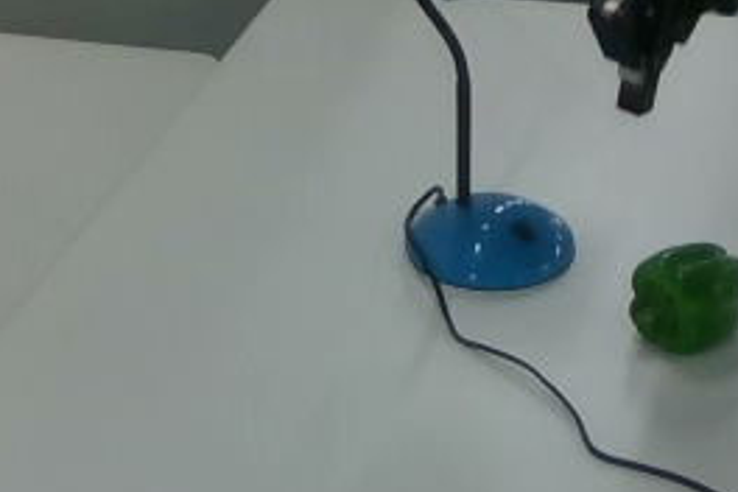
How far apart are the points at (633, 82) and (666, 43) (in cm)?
3.3
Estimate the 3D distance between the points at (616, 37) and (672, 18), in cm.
5.7
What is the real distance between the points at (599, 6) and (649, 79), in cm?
8.3
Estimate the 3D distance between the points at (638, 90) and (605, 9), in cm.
8.5
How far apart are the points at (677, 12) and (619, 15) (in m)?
0.066
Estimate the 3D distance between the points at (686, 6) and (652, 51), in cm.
3.6
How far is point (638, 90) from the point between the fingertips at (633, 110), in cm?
2.4
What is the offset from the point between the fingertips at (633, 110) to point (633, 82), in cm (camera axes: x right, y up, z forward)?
-0.5, 1.4, -2.6
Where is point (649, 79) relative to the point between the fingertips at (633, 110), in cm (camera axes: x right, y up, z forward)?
0.6, 1.6, -2.7
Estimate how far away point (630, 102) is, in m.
1.171
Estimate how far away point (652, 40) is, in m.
1.134
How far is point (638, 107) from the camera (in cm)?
117.6
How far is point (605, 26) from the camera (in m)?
1.105
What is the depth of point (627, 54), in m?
1.121
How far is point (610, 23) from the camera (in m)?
1.096
